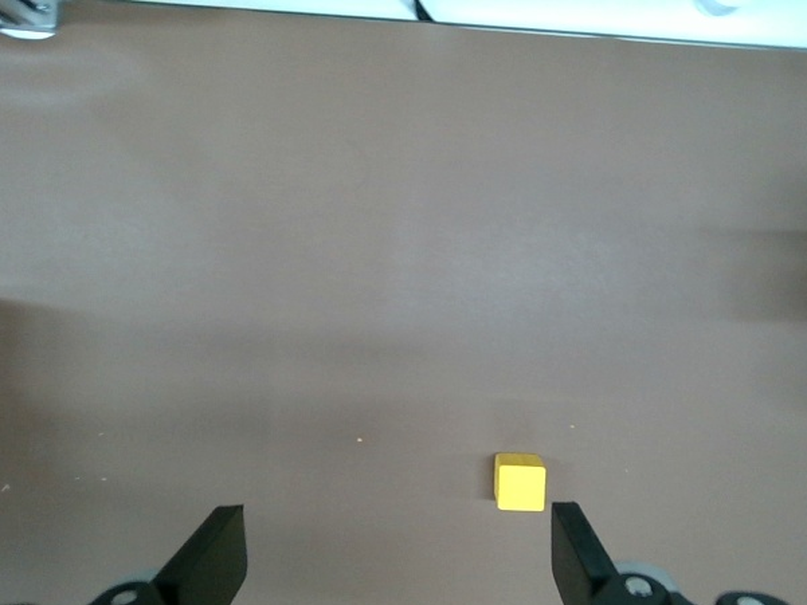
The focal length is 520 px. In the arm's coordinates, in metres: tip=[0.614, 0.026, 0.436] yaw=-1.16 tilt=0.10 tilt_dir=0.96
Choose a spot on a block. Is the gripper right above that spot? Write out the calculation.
Block: pixel (520, 482)
Spot straight below the gripper: (440, 364)
Offset right in the image: about 0.086 m
Offset up in the image: about -0.123 m
Image right, in the arm's axes = (cos(yaw), sin(yaw)) = (cos(-1.16), sin(-1.16)) = (0.399, -0.917)
Image up, in the arm's axes = (-sin(yaw), cos(yaw)) = (0.917, 0.399)
Move = offset right * image right + offset up * image up = 0.086 * (0.399, -0.917) + (-0.123) * (0.917, 0.399) = (-0.078, -0.128) m
New position = tip + move = (0.614, 0.026) + (-0.078, -0.128) = (0.536, -0.102) m
Length of the move = sqrt((-0.078)^2 + (-0.128)^2) = 0.150 m
Lined up (within 0.02 m)? 0.150 >= 0.02, so no
